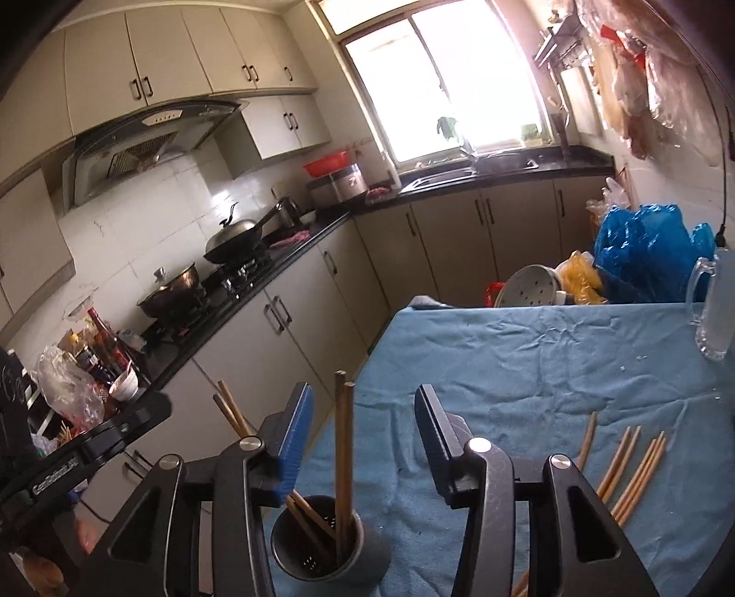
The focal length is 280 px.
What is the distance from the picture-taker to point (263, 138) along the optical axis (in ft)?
4.206

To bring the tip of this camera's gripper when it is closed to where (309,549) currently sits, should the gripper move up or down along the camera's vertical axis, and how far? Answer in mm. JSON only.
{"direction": "down", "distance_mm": 176}

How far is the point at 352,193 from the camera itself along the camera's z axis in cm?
146.1

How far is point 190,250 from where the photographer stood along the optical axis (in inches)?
49.46

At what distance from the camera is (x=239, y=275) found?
1.090 meters

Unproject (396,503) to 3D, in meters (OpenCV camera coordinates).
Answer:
(0.038, 0.208, 0.265)

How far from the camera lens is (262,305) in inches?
40.59

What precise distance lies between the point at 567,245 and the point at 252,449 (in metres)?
1.480

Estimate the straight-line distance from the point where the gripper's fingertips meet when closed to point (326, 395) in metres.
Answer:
1.251

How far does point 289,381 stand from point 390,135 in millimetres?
1764

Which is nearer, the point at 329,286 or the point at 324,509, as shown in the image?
the point at 324,509

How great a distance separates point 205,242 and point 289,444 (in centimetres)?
156.6

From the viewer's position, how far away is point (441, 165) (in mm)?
1604

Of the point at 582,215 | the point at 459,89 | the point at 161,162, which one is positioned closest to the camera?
the point at 582,215

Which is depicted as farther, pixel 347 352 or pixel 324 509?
pixel 347 352

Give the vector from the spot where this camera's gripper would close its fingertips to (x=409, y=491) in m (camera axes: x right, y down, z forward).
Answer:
(0.051, 0.160, 0.144)

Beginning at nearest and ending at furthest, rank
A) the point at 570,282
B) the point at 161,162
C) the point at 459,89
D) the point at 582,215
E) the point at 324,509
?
the point at 324,509
the point at 570,282
the point at 582,215
the point at 161,162
the point at 459,89

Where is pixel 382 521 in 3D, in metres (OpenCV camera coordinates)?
(0.022, 0.224, 0.250)

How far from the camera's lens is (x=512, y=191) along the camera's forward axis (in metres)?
1.068

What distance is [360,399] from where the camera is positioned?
42.1 cm

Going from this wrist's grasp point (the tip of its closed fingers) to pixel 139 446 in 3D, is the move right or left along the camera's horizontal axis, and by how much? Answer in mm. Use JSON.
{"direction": "left", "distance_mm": 666}

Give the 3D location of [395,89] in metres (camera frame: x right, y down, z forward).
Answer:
(0.229, -1.569, 1.468)

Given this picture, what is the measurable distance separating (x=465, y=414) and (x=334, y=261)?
1177mm

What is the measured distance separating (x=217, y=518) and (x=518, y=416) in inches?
13.51

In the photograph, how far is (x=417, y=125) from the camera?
1598 millimetres

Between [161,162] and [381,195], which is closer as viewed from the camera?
[161,162]

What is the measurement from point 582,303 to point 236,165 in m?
1.767
